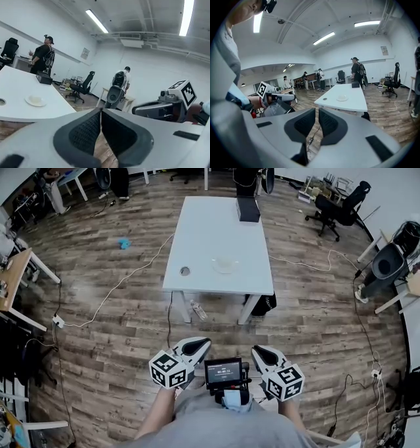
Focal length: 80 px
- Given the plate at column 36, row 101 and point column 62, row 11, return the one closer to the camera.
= plate at column 36, row 101
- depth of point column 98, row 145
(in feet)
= 4.1
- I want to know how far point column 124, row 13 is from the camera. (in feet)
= 7.3
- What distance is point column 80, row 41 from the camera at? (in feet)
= 12.0
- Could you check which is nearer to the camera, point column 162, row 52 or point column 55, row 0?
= point column 55, row 0
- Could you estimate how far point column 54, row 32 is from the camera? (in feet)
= 8.3
